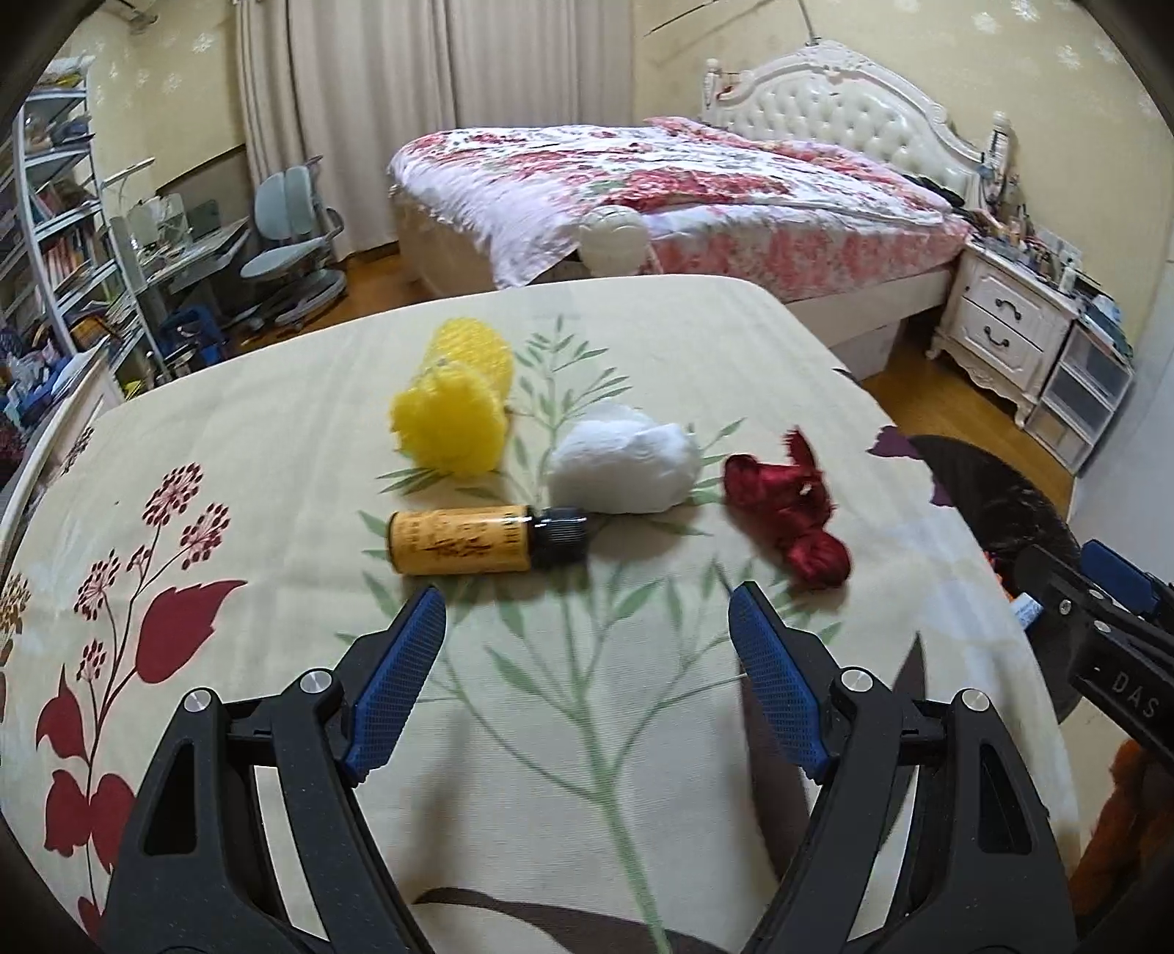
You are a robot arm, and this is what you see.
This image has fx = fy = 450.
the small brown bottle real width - 2.2 centimeters.
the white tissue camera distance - 15.4 centimeters.
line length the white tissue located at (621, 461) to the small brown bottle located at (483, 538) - 5.4 centimeters.
